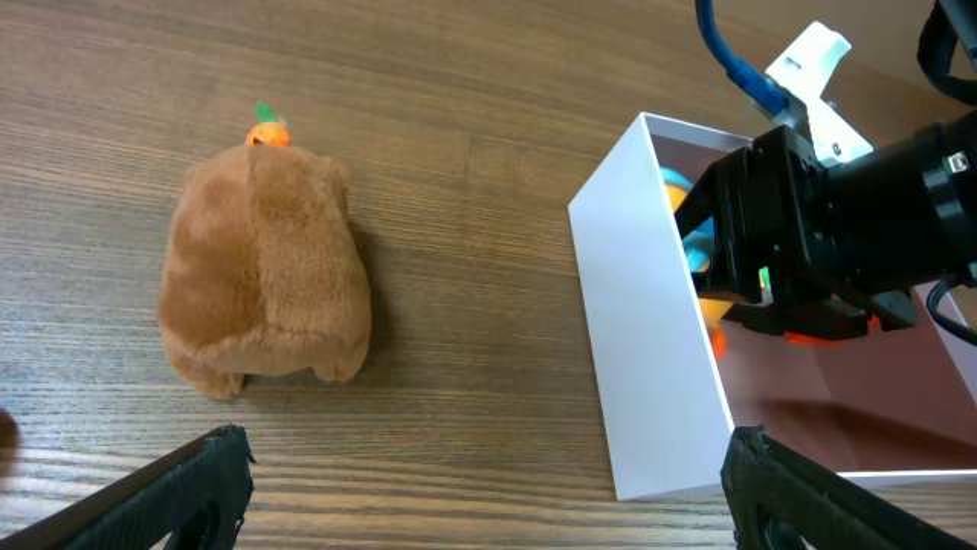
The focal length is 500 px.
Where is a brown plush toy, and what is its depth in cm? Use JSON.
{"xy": [266, 289], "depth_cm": 17.4}
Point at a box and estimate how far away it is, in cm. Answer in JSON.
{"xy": [863, 402], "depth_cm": 30.5}
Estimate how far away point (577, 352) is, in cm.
29.2
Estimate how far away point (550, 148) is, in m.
0.367
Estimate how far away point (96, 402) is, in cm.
20.5
